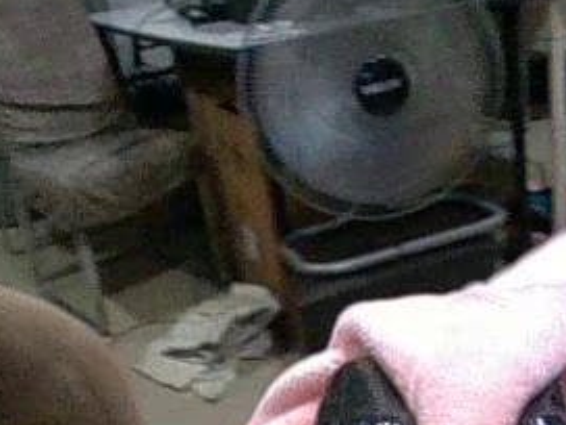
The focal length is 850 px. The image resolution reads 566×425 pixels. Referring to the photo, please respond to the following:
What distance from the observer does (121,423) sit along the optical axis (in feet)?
2.83

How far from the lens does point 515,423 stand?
0.231 feet

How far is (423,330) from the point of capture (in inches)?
3.31

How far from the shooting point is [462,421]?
7.1cm
